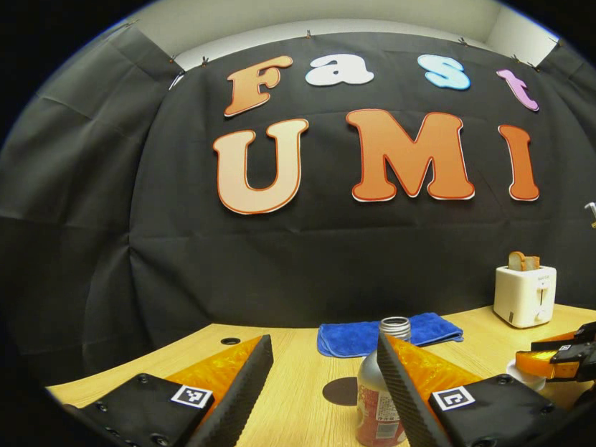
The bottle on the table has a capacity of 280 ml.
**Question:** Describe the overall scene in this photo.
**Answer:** A gripper with black and orange fingers reaches over a light wooden table that holds a bottle, a blue cloth and a white toaster with bread in it. Behind the table hangs a black cloth backdrop with colourful letters spelling "Fast UMI". Part of another black and orange device is visible at the right edge.

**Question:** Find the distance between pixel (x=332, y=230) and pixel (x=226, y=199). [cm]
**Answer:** Approximately 31.4 cm

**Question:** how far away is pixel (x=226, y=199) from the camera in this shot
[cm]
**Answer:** Approximately 63.1 cm

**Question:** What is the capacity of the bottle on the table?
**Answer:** The bottle's capacity is 280 ml.

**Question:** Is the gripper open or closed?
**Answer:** The gripper is open.

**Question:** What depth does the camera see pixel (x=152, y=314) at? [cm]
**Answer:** Approximately 65.7 cm

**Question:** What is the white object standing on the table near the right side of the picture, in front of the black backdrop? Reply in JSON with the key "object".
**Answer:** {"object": "toaster"}

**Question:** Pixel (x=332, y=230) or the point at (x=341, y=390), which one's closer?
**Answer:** The point at (x=341, y=390)

